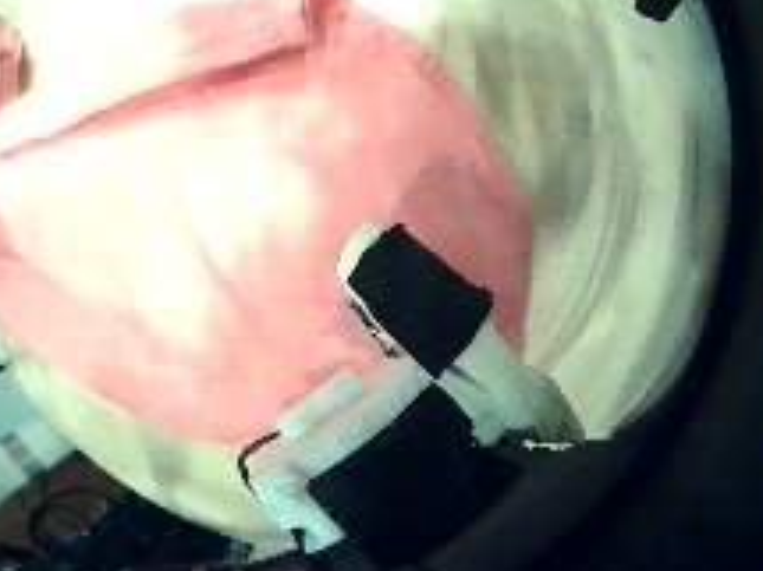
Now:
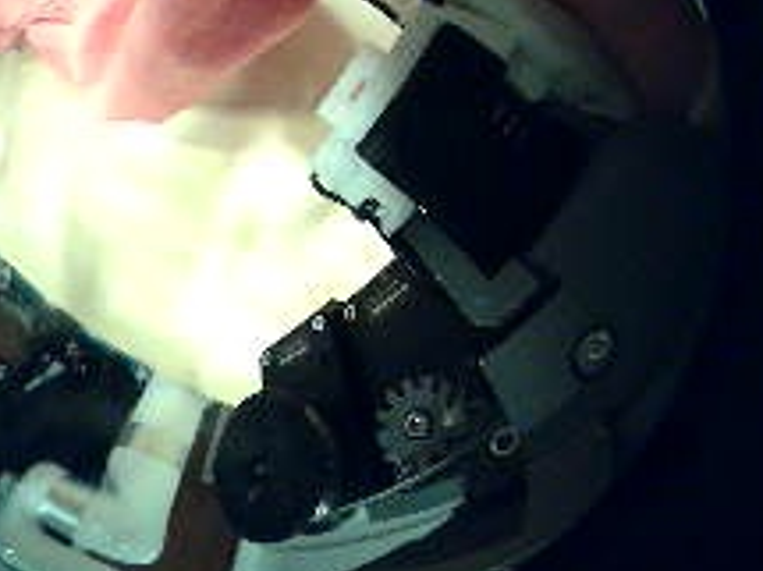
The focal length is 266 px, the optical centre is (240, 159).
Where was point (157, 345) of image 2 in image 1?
[259, 537]
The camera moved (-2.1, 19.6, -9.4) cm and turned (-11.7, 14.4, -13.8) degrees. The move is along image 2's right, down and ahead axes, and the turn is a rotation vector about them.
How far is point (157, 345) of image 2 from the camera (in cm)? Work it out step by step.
Match in image 1: (259, 537)
Lens distortion: too large to triangulate
Depth by eye ≈ 29.8 cm
